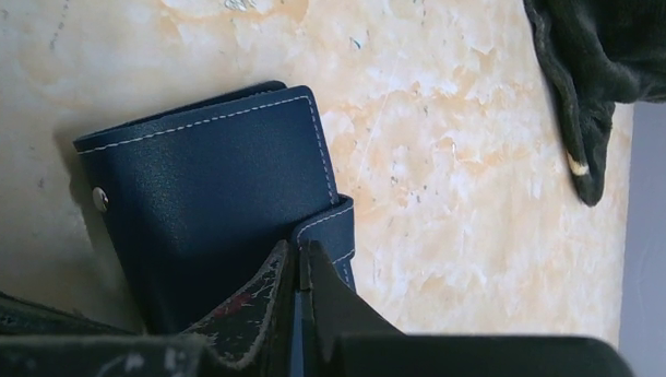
The image puts the point at 458,190 at a depth of 25 cm.
The image puts the point at 264,145 at a depth of 14 cm.
From the lens, the point at 278,26 is about 17 cm away.
Of the point at 229,36 and the point at 39,297, the one in front from the camera's view is the point at 39,297.
Along the camera's viewing axis, the point at 385,58 is 21 cm out.
